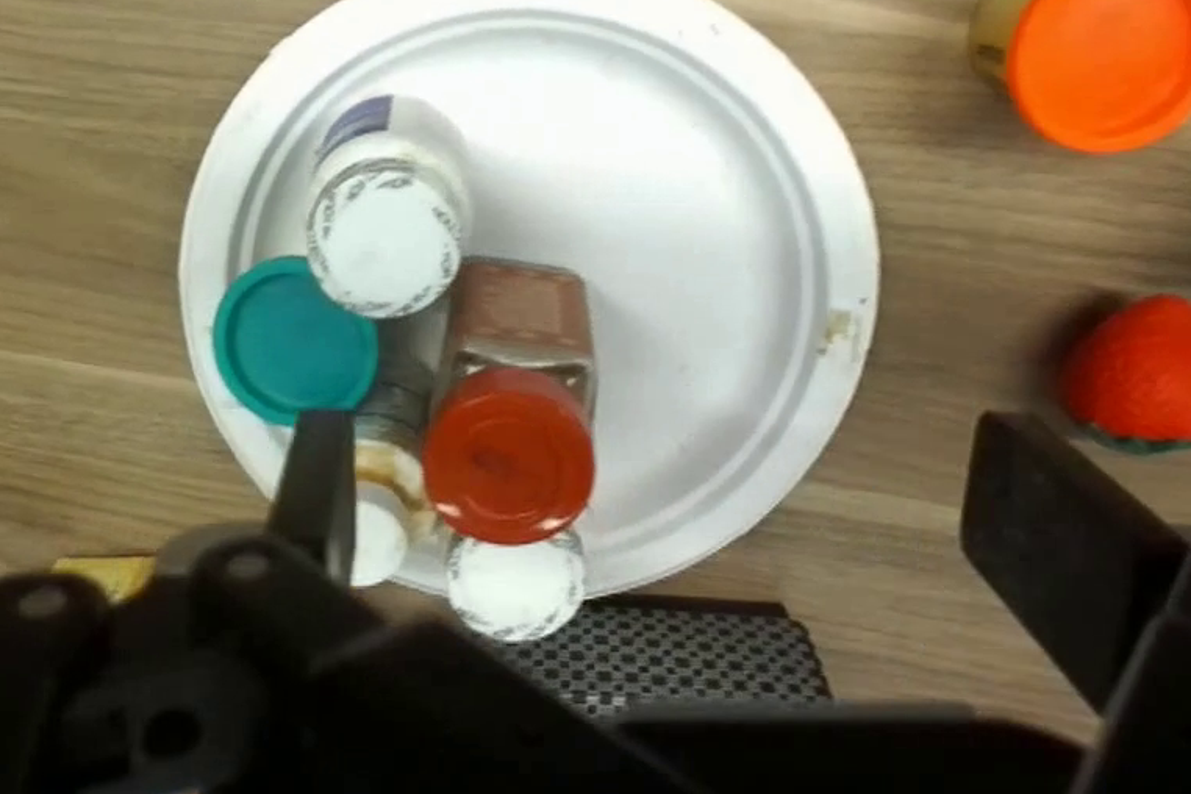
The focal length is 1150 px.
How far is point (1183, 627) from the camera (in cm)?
9.8
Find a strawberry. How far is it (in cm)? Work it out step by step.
Pixel: (1146, 374)
Opposite edges: (1144, 297), (1144, 444)
Apparent span = 444 - 297 = 147 px
Physical span ≈ 4.4 cm
Depth = focal length * physical span / apparent span = 1150 * 4.4 / 147 = 34.4 cm
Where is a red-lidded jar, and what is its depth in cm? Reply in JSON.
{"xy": [508, 458], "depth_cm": 28.4}
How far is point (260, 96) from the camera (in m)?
0.347
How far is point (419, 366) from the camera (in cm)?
35.8
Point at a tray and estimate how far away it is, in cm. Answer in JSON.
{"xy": [693, 163], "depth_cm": 36.3}
